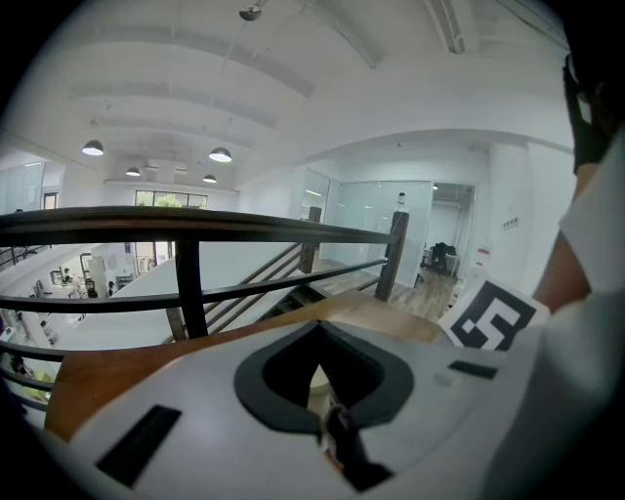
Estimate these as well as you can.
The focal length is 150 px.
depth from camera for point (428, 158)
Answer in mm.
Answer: It's 2389mm away.
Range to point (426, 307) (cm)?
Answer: The depth is 206.5cm.
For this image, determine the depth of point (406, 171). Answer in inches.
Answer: It's roughly 110.0in from the lens.
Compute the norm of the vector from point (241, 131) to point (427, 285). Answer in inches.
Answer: That's roughly 244.9in.
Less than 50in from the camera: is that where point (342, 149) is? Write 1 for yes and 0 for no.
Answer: 0
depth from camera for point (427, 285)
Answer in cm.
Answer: Maybe 308.3cm.
